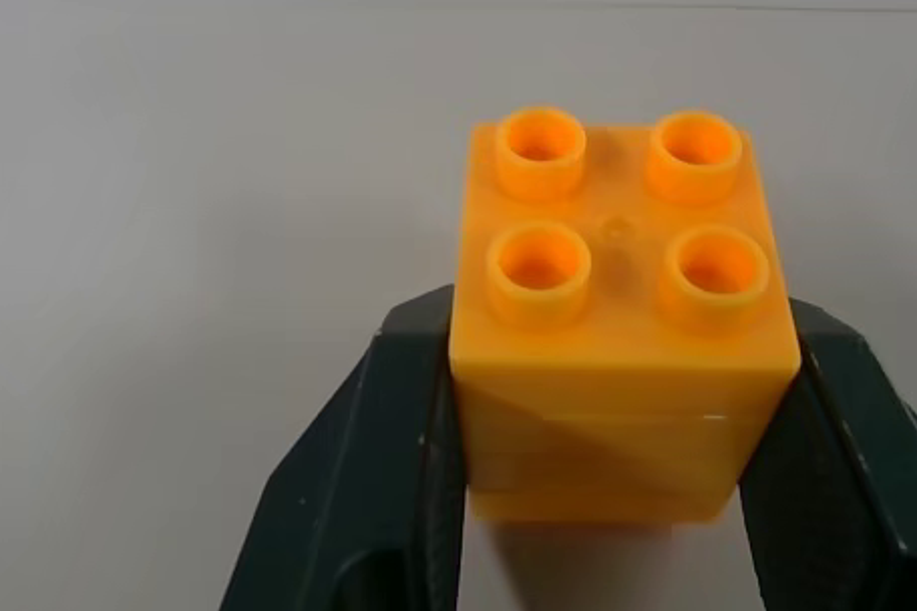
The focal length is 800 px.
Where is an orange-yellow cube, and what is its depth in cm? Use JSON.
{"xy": [618, 302], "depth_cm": 7.3}
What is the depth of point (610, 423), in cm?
7.6
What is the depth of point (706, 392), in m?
0.072
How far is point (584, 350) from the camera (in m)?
0.070
